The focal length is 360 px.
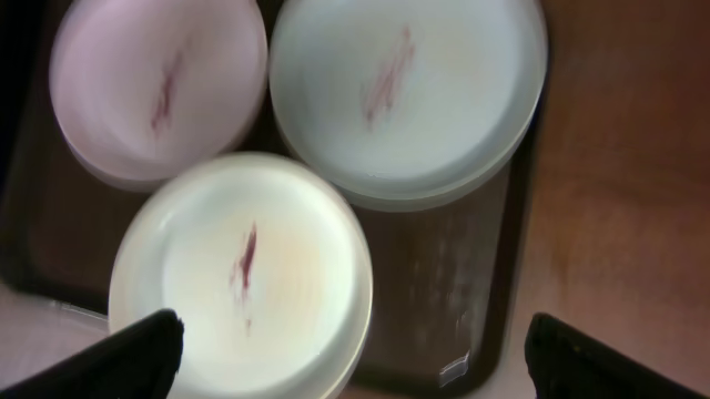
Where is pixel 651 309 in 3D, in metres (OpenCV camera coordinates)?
(0.197, 0.073, 0.234)

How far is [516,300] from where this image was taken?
246mm

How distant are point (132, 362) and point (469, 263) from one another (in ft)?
0.723

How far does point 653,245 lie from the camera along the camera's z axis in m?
0.238

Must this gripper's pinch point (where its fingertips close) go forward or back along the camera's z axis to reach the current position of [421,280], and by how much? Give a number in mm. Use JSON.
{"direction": "forward", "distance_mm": 162}

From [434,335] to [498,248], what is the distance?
7.5 centimetres

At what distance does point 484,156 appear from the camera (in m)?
0.253

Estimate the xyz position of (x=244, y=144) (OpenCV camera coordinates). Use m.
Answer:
(-0.086, -0.043, 0.290)

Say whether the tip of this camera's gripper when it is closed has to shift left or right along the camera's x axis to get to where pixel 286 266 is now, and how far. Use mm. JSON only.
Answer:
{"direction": "left", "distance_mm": 49}

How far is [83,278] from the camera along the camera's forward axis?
0.295 meters

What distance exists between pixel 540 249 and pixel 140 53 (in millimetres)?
362

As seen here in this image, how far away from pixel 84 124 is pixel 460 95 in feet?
1.019

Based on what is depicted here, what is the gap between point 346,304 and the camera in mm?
257

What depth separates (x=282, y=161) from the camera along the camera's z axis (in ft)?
0.880

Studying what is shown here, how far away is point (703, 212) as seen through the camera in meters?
0.236

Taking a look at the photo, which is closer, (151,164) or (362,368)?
(362,368)

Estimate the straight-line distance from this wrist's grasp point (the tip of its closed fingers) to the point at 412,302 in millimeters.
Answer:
171

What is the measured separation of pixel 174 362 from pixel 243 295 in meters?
0.185

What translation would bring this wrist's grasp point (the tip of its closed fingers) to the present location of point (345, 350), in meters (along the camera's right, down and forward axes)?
(-0.004, 0.070, 0.152)

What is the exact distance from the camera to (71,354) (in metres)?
0.289

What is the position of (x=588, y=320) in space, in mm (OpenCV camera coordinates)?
(158, 82, 238)

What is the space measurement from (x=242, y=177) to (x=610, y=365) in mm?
254

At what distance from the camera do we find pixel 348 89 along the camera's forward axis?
28.2cm

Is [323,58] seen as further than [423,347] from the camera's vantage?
Yes

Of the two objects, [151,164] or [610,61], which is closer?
[610,61]
